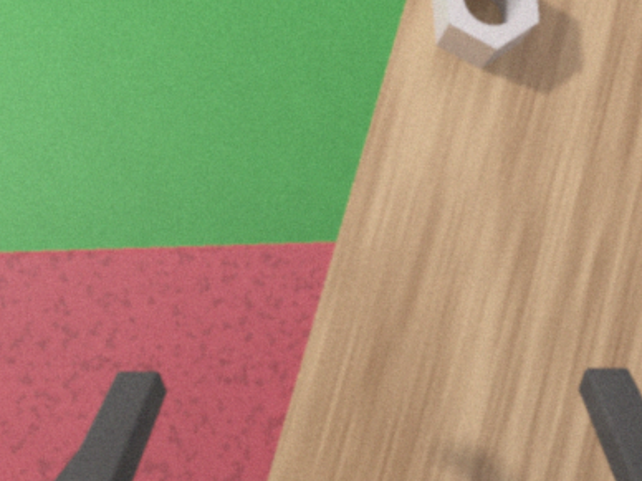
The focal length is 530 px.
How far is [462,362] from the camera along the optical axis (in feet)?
0.611

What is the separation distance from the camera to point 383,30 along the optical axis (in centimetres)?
95.6

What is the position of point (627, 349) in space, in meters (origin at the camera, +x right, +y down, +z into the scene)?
(0.116, 0.041, 0.189)

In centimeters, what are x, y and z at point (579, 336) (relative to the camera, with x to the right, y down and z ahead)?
(9.7, 3.6, 18.9)

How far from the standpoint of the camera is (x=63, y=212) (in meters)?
0.905

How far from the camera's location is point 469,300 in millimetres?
188

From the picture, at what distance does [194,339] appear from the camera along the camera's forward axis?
0.607 ft

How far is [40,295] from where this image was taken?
0.184 metres

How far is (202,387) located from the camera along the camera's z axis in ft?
0.602

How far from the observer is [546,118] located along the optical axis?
7.71 inches

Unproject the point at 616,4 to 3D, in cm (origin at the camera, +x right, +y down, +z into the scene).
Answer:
(11.5, -9.2, 20.1)

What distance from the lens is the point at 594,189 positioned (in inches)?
7.64
